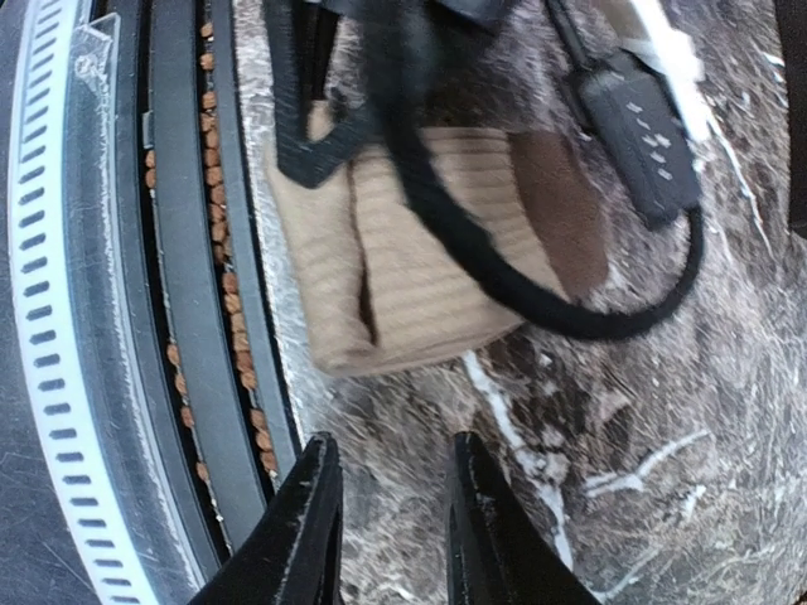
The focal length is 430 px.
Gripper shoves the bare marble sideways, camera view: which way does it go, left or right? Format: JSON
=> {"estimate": "right"}
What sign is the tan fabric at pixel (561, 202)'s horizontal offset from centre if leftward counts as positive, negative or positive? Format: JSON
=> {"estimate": "negative"}
